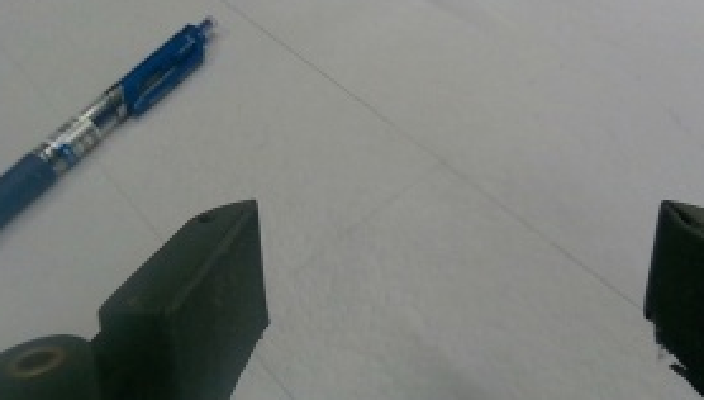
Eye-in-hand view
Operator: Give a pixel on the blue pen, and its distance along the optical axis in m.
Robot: x=62, y=140, 0.207 meters
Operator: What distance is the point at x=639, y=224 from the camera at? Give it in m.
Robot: The depth is 0.178 meters.
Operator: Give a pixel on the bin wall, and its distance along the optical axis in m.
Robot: I'd need a view that shows the bin wall, and this one doesn't.
